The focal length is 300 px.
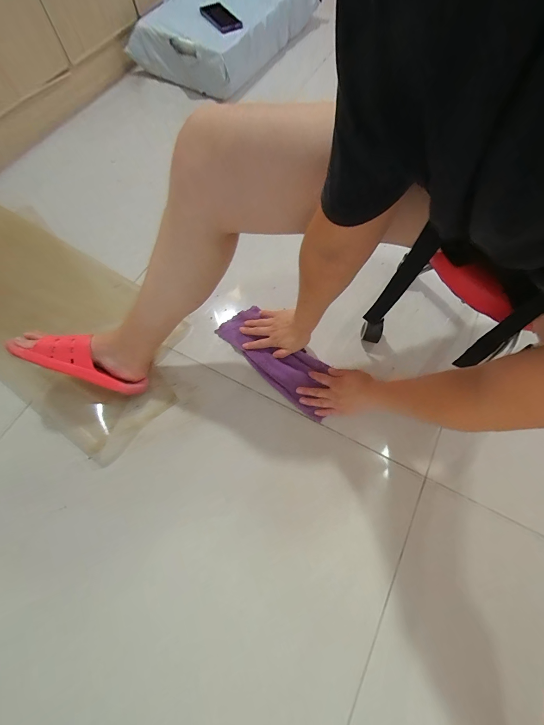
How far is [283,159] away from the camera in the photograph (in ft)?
1.291

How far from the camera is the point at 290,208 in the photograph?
0.432 meters

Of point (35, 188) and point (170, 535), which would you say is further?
point (35, 188)

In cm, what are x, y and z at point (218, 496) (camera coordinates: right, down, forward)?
(-10.5, 26.5, 58.8)

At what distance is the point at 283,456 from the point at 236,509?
0.137 m

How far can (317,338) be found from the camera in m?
0.749

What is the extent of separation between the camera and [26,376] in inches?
27.97

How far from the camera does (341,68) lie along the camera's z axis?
0.678ft

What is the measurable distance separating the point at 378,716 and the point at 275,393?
22.43 inches

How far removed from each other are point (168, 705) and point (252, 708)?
131 mm

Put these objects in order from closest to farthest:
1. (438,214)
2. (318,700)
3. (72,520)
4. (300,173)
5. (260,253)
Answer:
(438,214) → (300,173) → (318,700) → (72,520) → (260,253)

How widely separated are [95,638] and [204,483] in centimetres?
28.7

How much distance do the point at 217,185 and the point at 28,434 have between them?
637mm

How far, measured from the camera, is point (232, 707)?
0.457 meters

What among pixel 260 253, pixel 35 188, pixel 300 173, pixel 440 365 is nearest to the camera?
pixel 300 173

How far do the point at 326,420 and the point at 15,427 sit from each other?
0.671 metres

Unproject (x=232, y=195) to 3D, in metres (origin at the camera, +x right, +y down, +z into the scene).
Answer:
(-0.052, -0.219, 0.407)

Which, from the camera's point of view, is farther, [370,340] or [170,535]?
[370,340]

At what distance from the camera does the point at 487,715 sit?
0.465 metres

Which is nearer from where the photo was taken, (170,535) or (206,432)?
(170,535)

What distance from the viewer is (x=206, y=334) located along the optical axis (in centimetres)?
74.8

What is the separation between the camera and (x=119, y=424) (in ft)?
2.093

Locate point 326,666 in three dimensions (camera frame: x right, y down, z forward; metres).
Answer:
(0.092, 0.508, 0.485)
